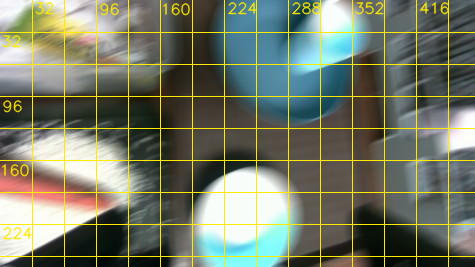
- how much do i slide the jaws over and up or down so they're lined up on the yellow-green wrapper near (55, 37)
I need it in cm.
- Adjust 19.0 centimeters left and 5.3 centimeters up.
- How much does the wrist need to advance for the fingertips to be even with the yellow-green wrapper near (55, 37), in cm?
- Approximately 19.5 centimeters.
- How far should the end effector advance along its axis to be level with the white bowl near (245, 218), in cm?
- It's 16.0 centimeters.
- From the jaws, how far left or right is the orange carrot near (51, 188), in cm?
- 18.2 centimeters left or so.
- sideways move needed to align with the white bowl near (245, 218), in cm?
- My estimate is 0.8 centimeters right.
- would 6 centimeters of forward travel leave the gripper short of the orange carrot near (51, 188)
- Yes.
